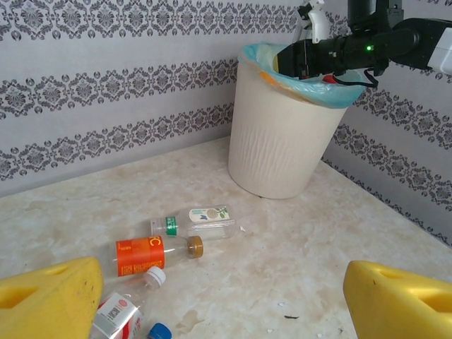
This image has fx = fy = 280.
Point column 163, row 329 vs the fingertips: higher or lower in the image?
lower

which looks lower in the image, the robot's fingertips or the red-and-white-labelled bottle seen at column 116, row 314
the red-and-white-labelled bottle seen at column 116, row 314

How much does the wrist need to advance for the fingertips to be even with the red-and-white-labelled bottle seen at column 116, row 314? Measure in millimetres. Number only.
178

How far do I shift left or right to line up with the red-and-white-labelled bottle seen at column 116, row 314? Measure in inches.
left 5.6

